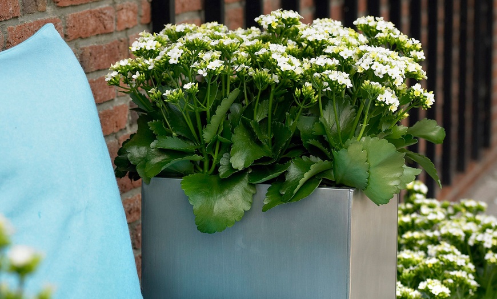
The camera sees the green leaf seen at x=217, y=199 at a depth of 45 inches.
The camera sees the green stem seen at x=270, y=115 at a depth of 46 inches.
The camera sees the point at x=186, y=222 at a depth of 47 inches.
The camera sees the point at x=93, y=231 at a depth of 40 inches.
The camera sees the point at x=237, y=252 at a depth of 46 inches.
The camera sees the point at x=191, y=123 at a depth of 46 inches.
